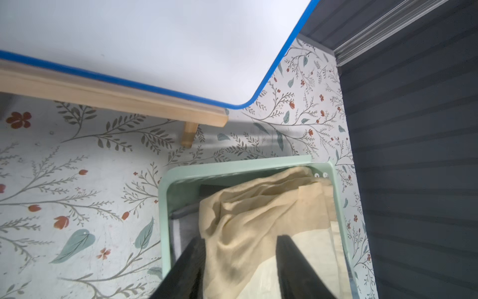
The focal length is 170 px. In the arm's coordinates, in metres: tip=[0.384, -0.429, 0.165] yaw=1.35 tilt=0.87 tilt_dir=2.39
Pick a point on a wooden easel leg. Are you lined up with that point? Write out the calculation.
Wooden easel leg: at (186, 132)
Spot straight below the gripper: (199, 225)
Gap right in the picture: about -0.008 m
Gap up in the picture: about 0.096 m
Picture right, in the arm's axes = (cos(yaw), sin(yaw)) = (cos(1.35), sin(1.35)) = (0.219, 0.976)
Picture up, in the arm's axes = (-sin(yaw), cos(yaw)) = (-0.976, 0.219)
Move = gap right * picture right + gap up * picture up = -0.008 * (0.219, 0.976) + 0.096 * (-0.976, 0.219) = (-0.095, 0.013) m
Goal = tip + move = (0.384, -0.429) + (-0.095, 0.013) = (0.289, -0.416) m
Length of the move = sqrt((-0.095)^2 + 0.013^2) = 0.096 m
Lined up (within 0.02 m)? 0.096 >= 0.02, so no
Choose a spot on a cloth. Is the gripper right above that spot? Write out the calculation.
Cloth: at (284, 203)
Spot straight below the gripper: (199, 225)
Gap right in the picture: about 0.103 m
Gap up in the picture: about 0.015 m
Picture right, in the arm's axes = (cos(yaw), sin(yaw)) = (cos(1.35), sin(1.35)) = (0.219, 0.976)
Picture up, in the arm's axes = (-sin(yaw), cos(yaw)) = (-0.976, 0.219)
Move = gap right * picture right + gap up * picture up = 0.103 * (0.219, 0.976) + 0.015 * (-0.976, 0.219) = (0.008, 0.104) m
Goal = tip + move = (0.384, -0.429) + (0.008, 0.104) = (0.392, -0.325) m
Length of the move = sqrt(0.008^2 + 0.104^2) = 0.104 m
Lined up (within 0.02 m)? 0.104 >= 0.02, so no
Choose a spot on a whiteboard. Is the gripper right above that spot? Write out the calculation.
Whiteboard: at (195, 50)
Spot straight below the gripper: (199, 225)
Gap right in the picture: about -0.027 m
Gap up in the picture: about 0.126 m
Picture right, in the arm's axes = (cos(yaw), sin(yaw)) = (cos(1.35), sin(1.35)) = (0.219, 0.976)
Picture up, in the arm's axes = (-sin(yaw), cos(yaw)) = (-0.976, 0.219)
Move = gap right * picture right + gap up * picture up = -0.027 * (0.219, 0.976) + 0.126 * (-0.976, 0.219) = (-0.129, 0.001) m
Goal = tip + move = (0.384, -0.429) + (-0.129, 0.001) = (0.255, -0.428) m
Length of the move = sqrt((-0.129)^2 + 0.001^2) = 0.129 m
Lined up (within 0.02 m)? 0.129 >= 0.02, so no
